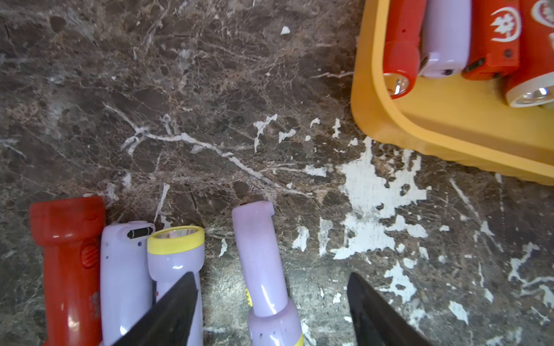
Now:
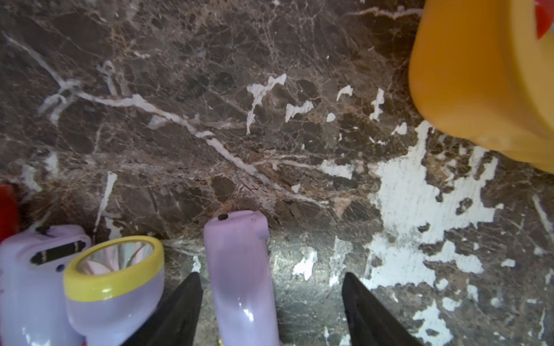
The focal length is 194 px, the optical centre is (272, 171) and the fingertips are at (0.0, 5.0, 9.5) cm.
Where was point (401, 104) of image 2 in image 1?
[351, 126]
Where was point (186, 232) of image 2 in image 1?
[216, 221]
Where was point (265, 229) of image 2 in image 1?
[272, 210]
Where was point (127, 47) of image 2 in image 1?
[178, 105]
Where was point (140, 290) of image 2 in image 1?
[194, 251]
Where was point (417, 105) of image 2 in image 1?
[360, 126]
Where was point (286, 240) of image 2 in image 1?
[286, 222]
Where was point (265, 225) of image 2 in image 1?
[272, 207]
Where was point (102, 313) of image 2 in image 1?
[172, 263]
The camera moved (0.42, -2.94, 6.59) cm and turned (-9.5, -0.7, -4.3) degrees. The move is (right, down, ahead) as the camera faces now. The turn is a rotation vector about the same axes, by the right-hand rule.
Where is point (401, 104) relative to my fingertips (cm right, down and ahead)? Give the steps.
In image 1: (351, 126)
Lens distortion: small
With the camera's turn undone = (351, 126) rotated by (9.5, 0.7, 4.3) degrees = (363, 97)
Parallax in x = 363 − 401 = -38 px
Pixels from centre = 363 − 272 = 91 px
Depth = (focal length × move right − pixels from centre × move ahead) / parallax = (194 × 0.42 − 91 × 6.59) / (-38) = (81.48 − 599.69) / (-38) = -518.21 / (-38) = 13.6 cm
Right of the camera ≈ 9.1 cm
Down from the camera ≈ -4.4 cm
From the fingertips = (right, down, depth) − fingertips = (9.1, -4.4, 13.6) − (0.0, 5.0, 9.5) = (9.1, -9.4, 4.1) cm
Between the fingers? no
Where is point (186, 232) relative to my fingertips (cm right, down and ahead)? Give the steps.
In image 1: (216, 221)
Lens distortion: small
With the camera's turn undone = (216, 221) rotated by (9.5, 0.7, 4.3) degrees = (218, 184)
Parallax in y = 184 − 232 = -48 px
Pixels from centre = 184 − 171 = 13 px
Depth = (focal length × move down − pixels from centre × move ahead) / parallax = (194 × (-2.94) − 13 × 6.59) / (-48) = (-570.36 − 85.67) / (-48) = -656.03 / (-48) = 13.7 cm
Right of the camera ≈ -6.0 cm
Down from the camera ≈ 4.0 cm
From the fingertips = (right, down, depth) − fingertips = (-6.0, 4.0, 13.7) − (0.0, 5.0, 9.5) = (-6.0, -1.0, 4.2) cm
Between the fingers? no
